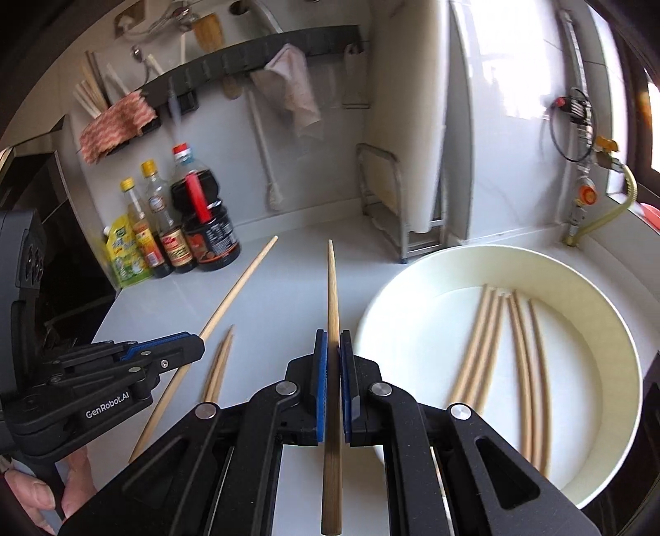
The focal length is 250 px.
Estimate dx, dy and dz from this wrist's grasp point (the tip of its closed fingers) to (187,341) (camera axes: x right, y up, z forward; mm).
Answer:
(-98, -4, 19)

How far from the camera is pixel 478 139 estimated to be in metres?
0.25

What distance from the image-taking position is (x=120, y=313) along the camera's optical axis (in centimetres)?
42.7

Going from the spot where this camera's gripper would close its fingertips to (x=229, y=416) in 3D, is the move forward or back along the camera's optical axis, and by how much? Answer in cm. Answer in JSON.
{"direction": "back", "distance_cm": 6.1}

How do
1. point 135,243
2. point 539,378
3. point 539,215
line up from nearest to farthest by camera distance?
point 539,378 < point 539,215 < point 135,243

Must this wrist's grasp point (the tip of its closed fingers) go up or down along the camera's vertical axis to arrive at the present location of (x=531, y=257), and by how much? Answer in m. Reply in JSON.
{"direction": "up", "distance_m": 0.065}

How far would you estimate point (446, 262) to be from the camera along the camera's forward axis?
0.27m

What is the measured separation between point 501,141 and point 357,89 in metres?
0.28

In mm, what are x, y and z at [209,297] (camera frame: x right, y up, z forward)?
(-215, -28, 413)

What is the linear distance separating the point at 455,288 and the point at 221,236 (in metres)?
0.41

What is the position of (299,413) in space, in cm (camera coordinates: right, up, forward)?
(-1.0, -4.1, 7.1)

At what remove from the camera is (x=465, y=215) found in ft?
1.08

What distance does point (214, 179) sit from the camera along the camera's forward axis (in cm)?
42.5

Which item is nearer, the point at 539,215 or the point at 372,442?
the point at 372,442

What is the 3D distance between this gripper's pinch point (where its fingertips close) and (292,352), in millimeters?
180

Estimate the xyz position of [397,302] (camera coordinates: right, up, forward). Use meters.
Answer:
(0.068, -0.022, 0.254)

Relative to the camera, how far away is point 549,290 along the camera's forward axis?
22.9 cm

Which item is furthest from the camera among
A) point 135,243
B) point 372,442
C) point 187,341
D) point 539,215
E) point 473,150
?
point 135,243

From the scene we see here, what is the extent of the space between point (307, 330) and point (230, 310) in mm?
142

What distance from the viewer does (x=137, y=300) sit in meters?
0.45

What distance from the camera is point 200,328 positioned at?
35.2 cm

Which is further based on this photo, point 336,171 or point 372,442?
point 336,171

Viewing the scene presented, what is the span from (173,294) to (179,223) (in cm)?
14.8

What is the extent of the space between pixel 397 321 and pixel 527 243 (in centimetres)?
31.9

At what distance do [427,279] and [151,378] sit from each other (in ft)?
0.88

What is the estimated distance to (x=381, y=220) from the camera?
0.47 meters

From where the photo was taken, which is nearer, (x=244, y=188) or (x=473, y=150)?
(x=473, y=150)
